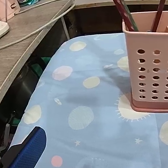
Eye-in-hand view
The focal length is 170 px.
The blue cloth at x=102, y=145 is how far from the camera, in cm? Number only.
24.5
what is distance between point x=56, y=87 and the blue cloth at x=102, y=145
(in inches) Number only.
6.5
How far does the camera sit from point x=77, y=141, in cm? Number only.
26.1
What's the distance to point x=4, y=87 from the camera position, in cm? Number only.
31.3
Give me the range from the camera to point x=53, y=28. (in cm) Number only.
61.8
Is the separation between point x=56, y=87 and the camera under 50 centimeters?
yep
